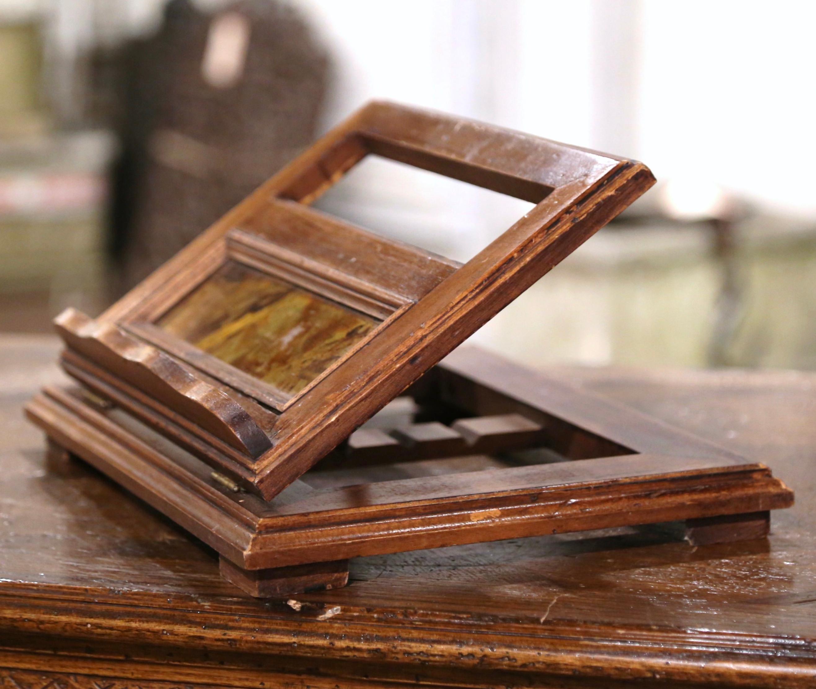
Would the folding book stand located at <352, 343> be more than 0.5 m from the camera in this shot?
yes
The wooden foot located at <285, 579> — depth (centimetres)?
101.8 cm
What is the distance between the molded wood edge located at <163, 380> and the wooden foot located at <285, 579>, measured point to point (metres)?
0.134 m
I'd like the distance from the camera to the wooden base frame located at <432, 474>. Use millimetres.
1171 mm
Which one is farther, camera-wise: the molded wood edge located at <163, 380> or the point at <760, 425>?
the point at <760, 425>
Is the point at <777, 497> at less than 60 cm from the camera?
no
